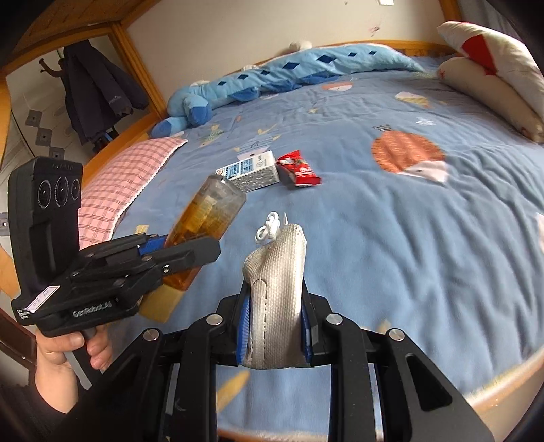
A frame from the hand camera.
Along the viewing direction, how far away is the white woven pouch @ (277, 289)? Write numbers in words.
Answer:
nine centimetres
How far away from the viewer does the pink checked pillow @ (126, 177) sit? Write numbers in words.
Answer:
fifty-five centimetres
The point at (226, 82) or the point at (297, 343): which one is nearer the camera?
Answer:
the point at (297, 343)
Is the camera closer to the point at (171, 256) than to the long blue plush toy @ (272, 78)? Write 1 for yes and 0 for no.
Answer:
1
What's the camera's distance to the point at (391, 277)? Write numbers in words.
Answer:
seventeen centimetres
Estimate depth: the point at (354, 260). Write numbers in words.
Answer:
twenty centimetres
